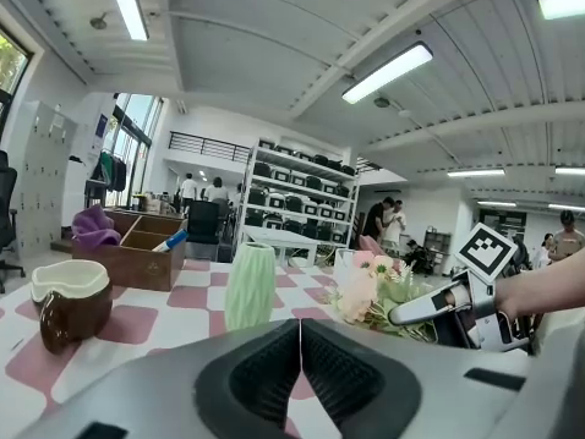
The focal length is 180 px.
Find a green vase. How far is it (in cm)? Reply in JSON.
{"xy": [253, 281], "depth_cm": 17.9}
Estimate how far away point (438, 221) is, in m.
4.493
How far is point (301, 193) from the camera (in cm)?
312.5
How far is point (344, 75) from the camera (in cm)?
176.4
